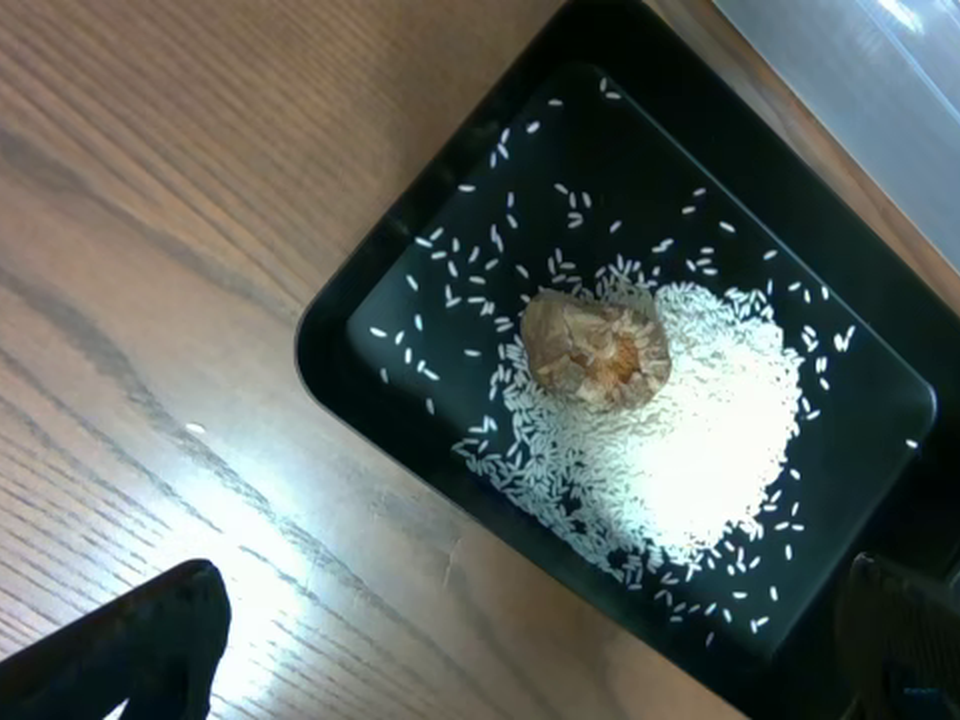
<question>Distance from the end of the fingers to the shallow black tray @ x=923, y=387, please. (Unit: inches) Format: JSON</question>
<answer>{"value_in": 12}</answer>
